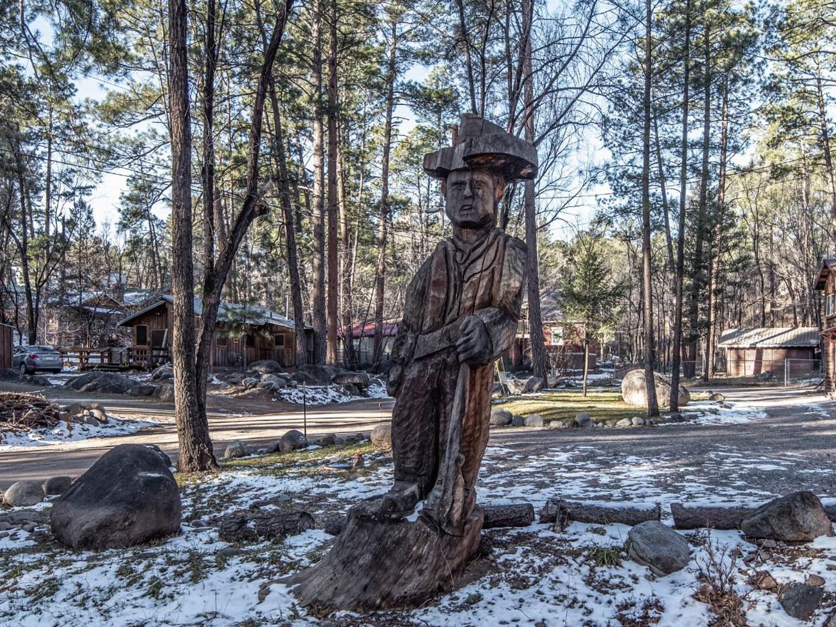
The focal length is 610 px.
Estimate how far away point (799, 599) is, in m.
4.367
